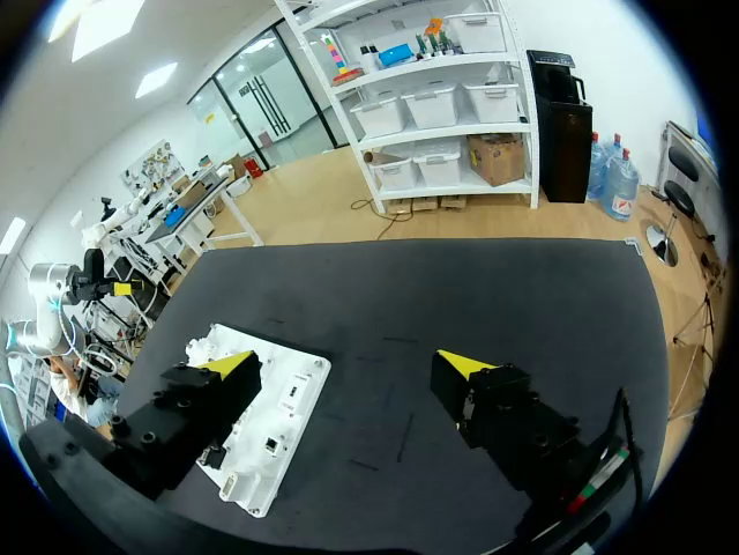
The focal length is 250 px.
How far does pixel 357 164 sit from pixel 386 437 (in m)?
2.60

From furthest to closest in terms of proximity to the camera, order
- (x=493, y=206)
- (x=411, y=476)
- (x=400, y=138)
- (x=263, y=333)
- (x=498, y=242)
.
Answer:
(x=493, y=206)
(x=400, y=138)
(x=263, y=333)
(x=498, y=242)
(x=411, y=476)

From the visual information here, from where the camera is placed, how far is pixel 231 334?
0.41 metres

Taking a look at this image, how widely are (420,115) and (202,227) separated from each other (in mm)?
2575

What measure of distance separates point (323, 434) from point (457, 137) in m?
1.68

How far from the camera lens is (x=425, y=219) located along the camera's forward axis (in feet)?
4.95

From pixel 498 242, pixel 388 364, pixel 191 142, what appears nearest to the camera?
pixel 388 364

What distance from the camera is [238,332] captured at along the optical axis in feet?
1.33

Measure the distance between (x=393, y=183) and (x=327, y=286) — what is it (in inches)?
52.97

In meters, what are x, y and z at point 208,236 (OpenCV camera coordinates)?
(-1.949, -0.454, 2.780)

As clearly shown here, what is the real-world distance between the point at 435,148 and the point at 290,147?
2584mm

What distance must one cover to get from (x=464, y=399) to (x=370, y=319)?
251mm

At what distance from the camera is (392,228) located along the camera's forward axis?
5.157 feet

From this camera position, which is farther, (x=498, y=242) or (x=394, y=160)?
(x=394, y=160)

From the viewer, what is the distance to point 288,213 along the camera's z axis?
227.7cm

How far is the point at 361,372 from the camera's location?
0.28 m

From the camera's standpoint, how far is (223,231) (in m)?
2.63

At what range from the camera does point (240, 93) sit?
2.52m

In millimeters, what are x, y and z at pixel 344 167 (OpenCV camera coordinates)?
(-131, -1153, 2549)

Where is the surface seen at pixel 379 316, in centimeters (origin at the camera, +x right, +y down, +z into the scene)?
(3.1, 6.1, 32.4)

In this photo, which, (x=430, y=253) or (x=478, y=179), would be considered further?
(x=478, y=179)

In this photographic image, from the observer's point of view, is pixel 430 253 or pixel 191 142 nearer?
pixel 430 253

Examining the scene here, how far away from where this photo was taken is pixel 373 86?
1359 mm
